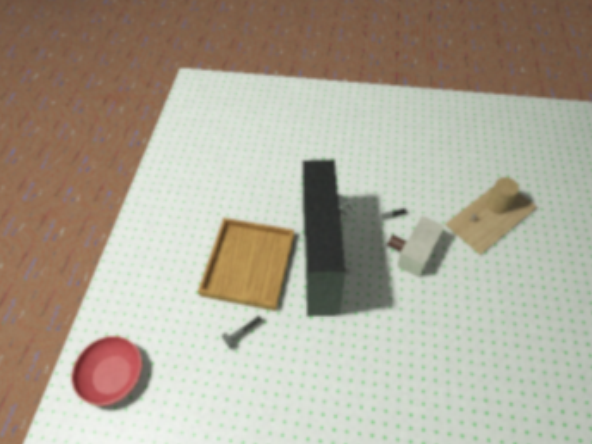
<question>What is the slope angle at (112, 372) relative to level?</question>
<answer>0 degrees</answer>
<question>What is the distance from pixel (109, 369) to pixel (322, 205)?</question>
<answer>45.7 cm</answer>
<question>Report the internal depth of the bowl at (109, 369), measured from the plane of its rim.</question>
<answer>3.0 cm</answer>
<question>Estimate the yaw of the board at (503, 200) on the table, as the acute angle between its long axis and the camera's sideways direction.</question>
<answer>38 degrees</answer>
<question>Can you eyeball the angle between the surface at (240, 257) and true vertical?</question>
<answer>90 degrees</answer>
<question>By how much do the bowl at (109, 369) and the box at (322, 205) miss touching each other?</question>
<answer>28.9 cm</answer>
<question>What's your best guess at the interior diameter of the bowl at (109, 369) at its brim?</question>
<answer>10.8 cm</answer>
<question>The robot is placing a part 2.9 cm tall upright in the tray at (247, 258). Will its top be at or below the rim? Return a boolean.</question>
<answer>False</answer>
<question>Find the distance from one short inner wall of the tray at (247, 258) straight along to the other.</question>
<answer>15.3 cm</answer>
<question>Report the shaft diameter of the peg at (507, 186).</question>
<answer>4.5 cm</answer>
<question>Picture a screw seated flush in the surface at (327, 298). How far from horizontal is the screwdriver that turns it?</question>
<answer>0 degrees</answer>
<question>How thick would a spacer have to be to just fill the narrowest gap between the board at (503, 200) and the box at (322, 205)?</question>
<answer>22.4 cm</answer>
